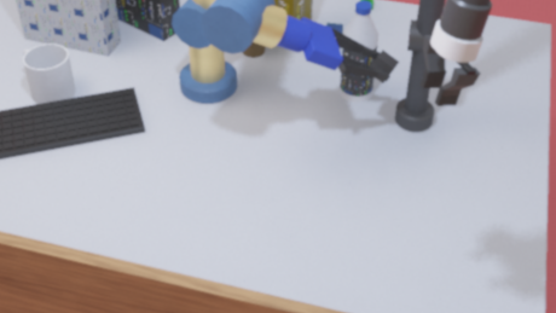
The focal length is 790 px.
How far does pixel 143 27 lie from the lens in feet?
5.612

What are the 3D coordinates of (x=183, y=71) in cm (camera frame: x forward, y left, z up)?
(155.5, 18.8, 16.8)

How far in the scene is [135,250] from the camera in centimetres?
126.3

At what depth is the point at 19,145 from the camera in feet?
4.653

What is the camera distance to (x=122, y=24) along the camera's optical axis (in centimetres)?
174.2

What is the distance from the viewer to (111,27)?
1.633m

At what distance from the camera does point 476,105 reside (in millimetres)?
1539

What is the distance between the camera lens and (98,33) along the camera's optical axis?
1615 millimetres

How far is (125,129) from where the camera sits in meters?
1.457

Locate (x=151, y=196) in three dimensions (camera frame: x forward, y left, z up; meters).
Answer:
(1.351, 0.216, -0.068)

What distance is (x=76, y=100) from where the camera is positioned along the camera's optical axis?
1.514 meters

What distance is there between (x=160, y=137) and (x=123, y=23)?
40.4cm

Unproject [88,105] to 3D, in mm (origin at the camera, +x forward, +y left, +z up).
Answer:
(1503, 363, 97)
